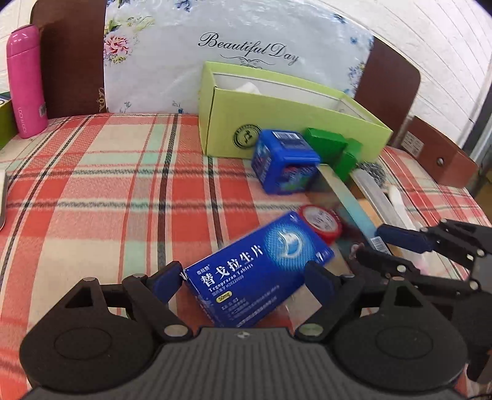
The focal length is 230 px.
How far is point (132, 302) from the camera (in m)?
0.077
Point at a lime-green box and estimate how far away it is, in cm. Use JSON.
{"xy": [233, 117], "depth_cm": 23.8}
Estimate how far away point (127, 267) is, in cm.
15.6
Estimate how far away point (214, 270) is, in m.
0.137
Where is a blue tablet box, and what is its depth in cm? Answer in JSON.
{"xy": [241, 282], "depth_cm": 13.6}
